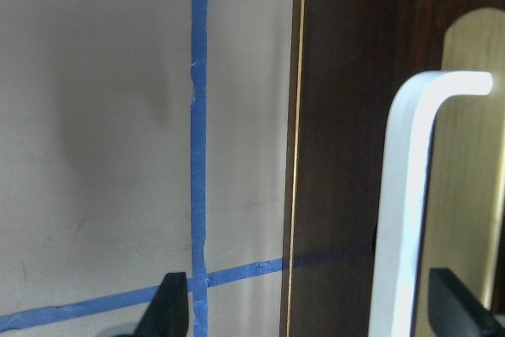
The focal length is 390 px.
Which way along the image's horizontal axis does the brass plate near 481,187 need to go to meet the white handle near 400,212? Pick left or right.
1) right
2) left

2

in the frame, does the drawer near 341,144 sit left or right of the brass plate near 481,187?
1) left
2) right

1

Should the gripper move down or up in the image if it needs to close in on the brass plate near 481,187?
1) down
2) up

2

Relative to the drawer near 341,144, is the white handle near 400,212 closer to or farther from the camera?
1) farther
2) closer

2

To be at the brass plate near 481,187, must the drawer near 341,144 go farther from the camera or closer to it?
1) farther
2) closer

2

